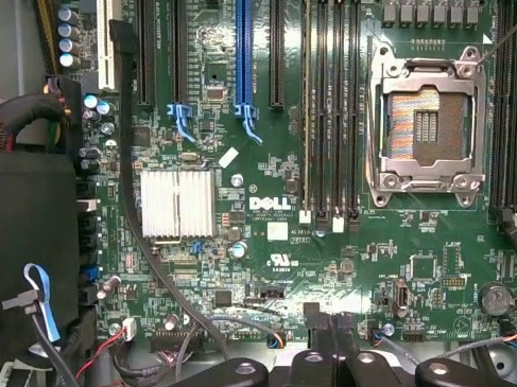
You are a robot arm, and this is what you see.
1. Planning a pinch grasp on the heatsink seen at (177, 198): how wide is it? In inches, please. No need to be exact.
2 in.
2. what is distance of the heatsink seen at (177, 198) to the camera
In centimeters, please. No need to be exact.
26 cm.
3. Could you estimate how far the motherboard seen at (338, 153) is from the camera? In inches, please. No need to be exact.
11 in.
